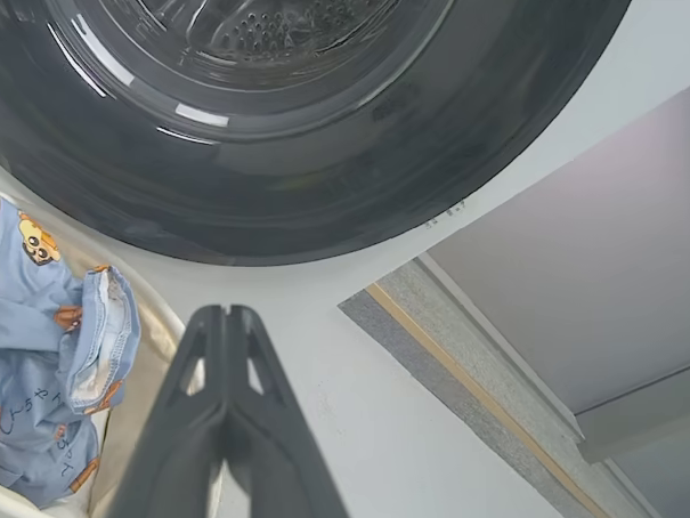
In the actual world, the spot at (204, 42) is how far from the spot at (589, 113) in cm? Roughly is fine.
28 cm
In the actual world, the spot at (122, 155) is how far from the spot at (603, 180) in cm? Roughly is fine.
132 cm
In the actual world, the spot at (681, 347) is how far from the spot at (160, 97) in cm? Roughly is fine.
178 cm
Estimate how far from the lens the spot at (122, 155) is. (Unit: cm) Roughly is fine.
41 cm
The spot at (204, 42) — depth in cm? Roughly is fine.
41 cm
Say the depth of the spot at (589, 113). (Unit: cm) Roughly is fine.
43 cm
